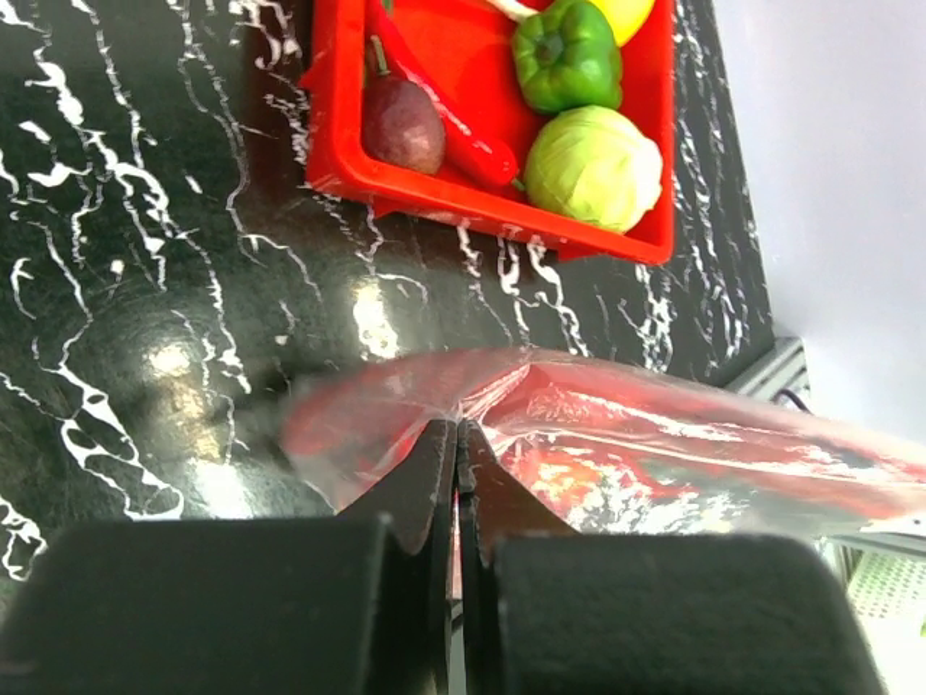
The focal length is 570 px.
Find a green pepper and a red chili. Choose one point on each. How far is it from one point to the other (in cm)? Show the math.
Green pepper: at (565, 47), depth ≈ 39.7 cm
Red chili: at (478, 152), depth ≈ 38.0 cm
Offset across the image ≈ 10.3 cm
Depth offset = 39.7 - 38.0 = 1.7 cm
Total distance = √(offset across the image² + depth offset²) = √(10.3² + 1.7²) = 10.4 cm
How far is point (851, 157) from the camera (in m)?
0.659
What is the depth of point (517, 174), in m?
0.436
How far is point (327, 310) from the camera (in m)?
0.348
